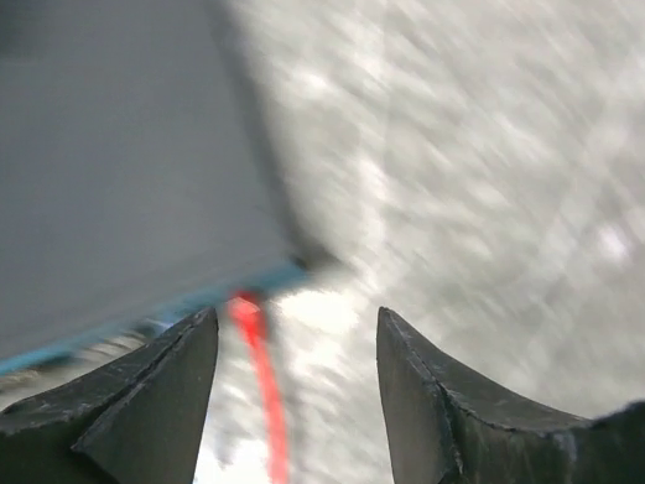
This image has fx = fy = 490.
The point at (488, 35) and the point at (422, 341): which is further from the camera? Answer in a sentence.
The point at (488, 35) is further.
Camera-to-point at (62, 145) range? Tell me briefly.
Roughly 0.332 metres from the viewpoint.
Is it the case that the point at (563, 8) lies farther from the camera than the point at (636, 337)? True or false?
True
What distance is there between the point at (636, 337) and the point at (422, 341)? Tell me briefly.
Approximately 0.229 metres.
